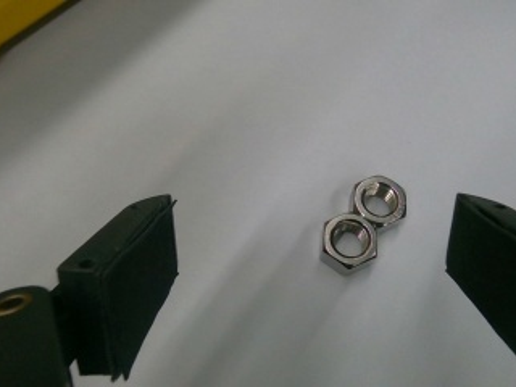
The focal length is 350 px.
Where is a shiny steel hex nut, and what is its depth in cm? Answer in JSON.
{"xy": [345, 223], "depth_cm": 14.0}
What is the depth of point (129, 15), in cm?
20.4
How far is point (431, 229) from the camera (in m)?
0.146
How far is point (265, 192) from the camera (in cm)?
15.4
